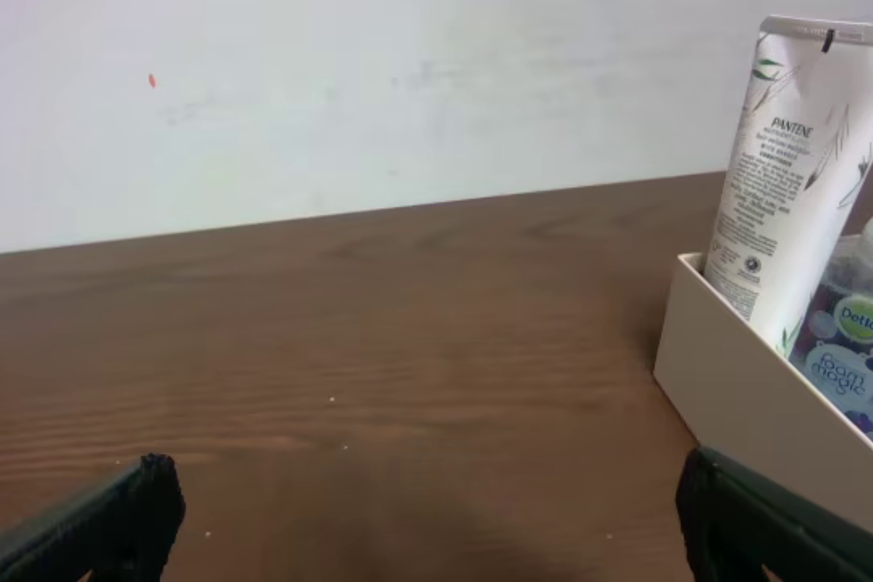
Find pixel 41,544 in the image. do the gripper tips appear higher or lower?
The gripper tips are higher in the image.

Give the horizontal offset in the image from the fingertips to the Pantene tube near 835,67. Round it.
Estimate: 6 inches right.

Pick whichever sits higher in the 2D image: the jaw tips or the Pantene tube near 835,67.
The Pantene tube near 835,67 is higher in the 2D image.

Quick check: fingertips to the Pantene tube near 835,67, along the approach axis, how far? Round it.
Around 6 inches to go.

